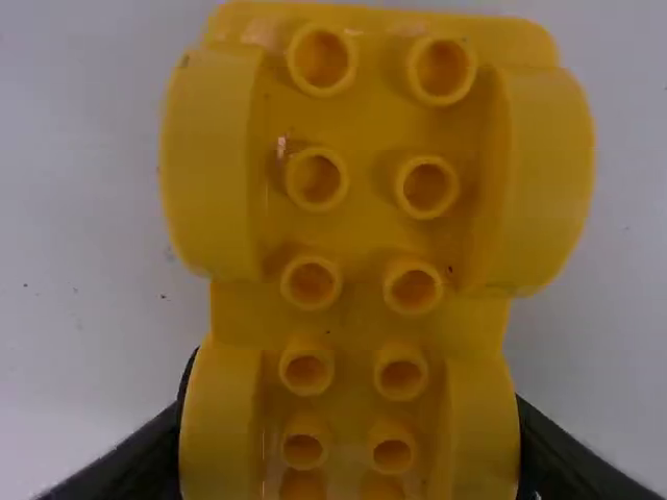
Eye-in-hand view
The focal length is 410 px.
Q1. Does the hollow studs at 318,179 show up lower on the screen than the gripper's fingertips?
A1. No.

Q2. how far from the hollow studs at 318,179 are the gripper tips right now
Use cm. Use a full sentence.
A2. The straight-line distance between the gripper tips and the hollow studs at 318,179 is 5.5 cm.

